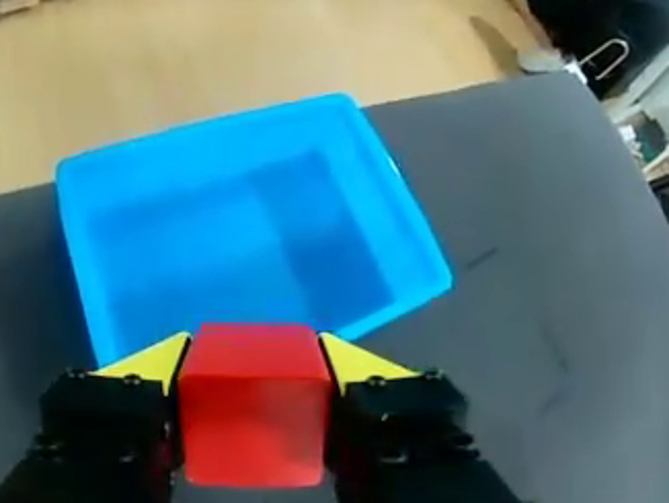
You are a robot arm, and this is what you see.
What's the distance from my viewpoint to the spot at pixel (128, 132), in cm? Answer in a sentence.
The range from the camera to the spot at pixel (128, 132) is 110.0 cm.
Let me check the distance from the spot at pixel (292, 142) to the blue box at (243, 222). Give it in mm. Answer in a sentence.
As the crow flies, the spot at pixel (292, 142) to the blue box at (243, 222) is 76 mm.
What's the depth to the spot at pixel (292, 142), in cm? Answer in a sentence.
The distance from the camera to the spot at pixel (292, 142) is 34.0 cm.
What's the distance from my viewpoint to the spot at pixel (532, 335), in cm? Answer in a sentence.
The distance between the lens and the spot at pixel (532, 335) is 38.7 cm.
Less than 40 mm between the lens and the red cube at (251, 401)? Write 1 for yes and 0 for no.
0
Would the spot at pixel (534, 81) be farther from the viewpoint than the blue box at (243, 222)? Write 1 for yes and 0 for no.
1
